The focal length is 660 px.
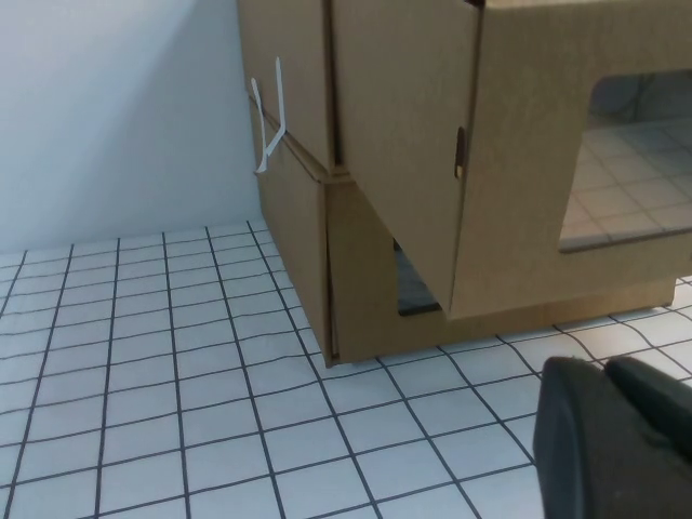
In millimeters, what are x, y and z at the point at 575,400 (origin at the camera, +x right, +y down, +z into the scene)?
(33, 20, 96)

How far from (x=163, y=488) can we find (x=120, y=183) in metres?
0.44

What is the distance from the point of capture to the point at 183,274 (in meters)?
0.66

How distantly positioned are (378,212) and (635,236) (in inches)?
4.85

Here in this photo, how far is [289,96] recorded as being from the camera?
0.48 meters

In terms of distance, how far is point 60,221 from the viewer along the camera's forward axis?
2.387 ft

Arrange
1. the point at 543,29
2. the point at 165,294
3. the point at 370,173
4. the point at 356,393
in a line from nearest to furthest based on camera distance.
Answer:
1. the point at 543,29
2. the point at 370,173
3. the point at 356,393
4. the point at 165,294

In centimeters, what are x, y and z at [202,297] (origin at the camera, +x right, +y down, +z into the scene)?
(-13.3, 2.9, 60.3)

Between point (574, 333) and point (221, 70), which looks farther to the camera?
point (221, 70)

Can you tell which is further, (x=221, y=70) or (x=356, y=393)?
(x=221, y=70)

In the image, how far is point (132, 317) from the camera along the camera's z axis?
22.66 inches

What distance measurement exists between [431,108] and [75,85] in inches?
21.09

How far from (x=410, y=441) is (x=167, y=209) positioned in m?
0.47

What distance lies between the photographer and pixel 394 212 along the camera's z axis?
31.7 cm

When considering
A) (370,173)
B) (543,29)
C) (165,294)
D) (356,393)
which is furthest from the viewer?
(165,294)

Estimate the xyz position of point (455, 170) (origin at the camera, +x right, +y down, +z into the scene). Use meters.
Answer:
(0.039, -0.035, 0.238)

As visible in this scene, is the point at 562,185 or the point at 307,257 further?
the point at 307,257

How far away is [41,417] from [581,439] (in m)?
0.44

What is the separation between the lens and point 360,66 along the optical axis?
32.7 cm

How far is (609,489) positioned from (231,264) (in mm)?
615

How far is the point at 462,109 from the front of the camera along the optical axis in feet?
0.73

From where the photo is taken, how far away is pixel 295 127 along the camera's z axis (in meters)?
0.48

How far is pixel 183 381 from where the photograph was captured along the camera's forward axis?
1.563 ft
